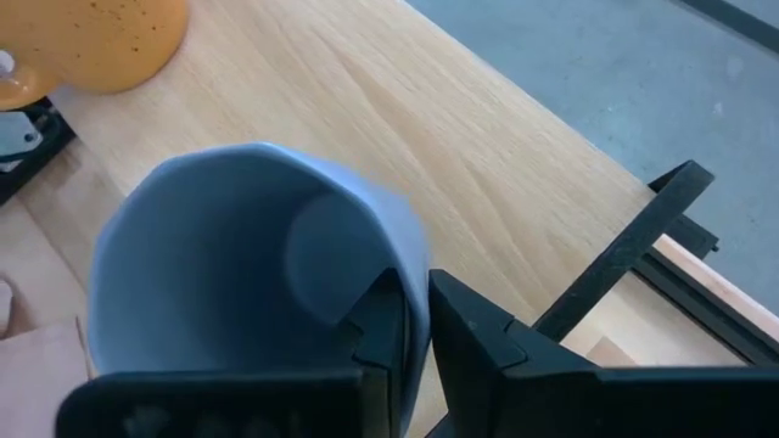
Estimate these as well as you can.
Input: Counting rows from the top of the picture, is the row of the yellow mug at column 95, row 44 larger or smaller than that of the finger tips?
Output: Smaller
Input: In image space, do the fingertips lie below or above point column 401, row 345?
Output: Above
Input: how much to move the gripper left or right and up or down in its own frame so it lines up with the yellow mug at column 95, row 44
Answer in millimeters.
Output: Left by 167 mm, up by 70 mm
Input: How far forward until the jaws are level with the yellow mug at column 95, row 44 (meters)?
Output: 0.133 m
